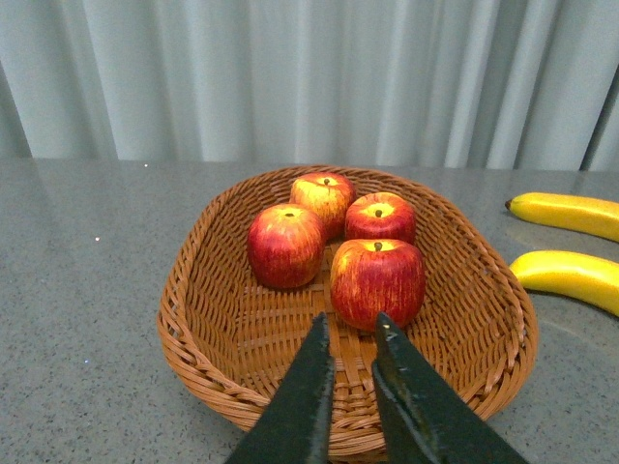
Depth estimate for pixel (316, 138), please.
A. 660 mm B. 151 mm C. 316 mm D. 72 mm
A. 660 mm
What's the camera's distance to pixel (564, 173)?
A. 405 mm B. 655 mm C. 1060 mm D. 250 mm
B. 655 mm
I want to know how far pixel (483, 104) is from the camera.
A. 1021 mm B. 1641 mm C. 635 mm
C. 635 mm
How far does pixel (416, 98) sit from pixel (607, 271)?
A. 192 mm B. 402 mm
B. 402 mm
